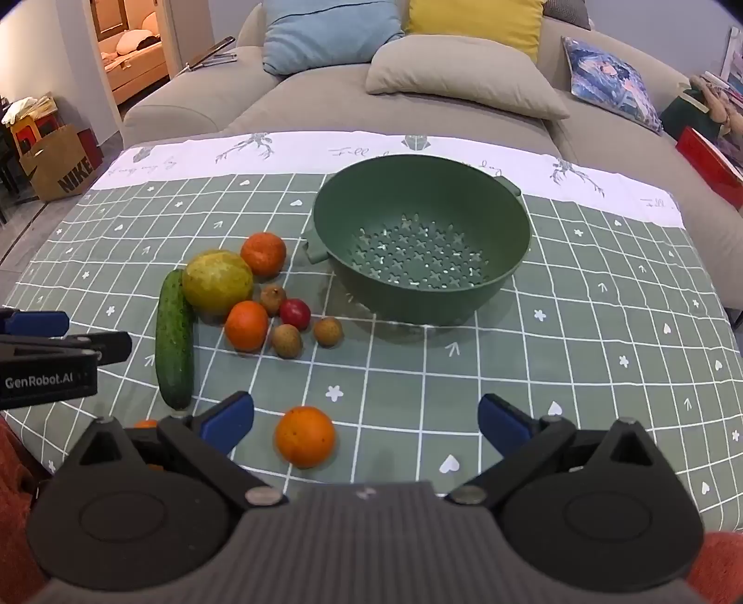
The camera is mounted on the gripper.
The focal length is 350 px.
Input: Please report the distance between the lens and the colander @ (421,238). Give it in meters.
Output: 0.387
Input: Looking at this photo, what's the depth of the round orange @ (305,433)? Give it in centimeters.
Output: 22.4
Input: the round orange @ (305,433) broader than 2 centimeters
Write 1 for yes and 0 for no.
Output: 1
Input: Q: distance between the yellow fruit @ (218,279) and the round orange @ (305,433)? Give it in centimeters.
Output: 15.3
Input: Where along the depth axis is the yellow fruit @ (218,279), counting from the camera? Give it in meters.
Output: 0.283
